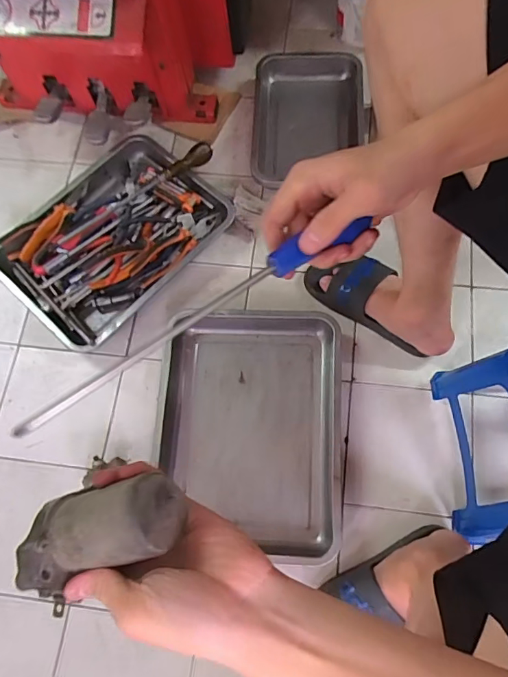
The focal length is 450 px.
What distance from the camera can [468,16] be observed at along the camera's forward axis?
1.337 ft

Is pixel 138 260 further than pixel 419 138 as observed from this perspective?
Yes

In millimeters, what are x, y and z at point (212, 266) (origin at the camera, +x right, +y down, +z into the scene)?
(-78, -132, 855)

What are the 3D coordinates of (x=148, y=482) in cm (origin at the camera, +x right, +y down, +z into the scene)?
(-6.3, 8.7, 26.8)

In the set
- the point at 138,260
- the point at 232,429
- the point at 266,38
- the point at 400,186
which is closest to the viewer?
the point at 400,186

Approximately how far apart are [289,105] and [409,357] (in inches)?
23.62

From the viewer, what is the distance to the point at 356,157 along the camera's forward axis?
12.42 inches

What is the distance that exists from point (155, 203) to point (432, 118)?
2.116 ft

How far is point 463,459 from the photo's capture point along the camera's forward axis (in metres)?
0.663

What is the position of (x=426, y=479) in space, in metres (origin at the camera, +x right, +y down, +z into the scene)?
(0.274, 0.225, 0.693)

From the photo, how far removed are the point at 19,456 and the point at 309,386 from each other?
19.87 inches

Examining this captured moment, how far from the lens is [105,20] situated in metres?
0.715

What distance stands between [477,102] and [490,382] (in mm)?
372

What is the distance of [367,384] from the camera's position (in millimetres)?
759

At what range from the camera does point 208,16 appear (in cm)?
88.1

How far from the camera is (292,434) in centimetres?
74.7

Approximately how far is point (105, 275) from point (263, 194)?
0.336 metres

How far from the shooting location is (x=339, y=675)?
22.8cm

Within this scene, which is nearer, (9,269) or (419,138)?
(419,138)

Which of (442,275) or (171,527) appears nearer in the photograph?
(171,527)

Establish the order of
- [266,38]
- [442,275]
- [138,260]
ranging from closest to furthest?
[442,275]
[138,260]
[266,38]

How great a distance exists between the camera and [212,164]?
2.995 feet

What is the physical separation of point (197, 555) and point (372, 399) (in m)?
0.536
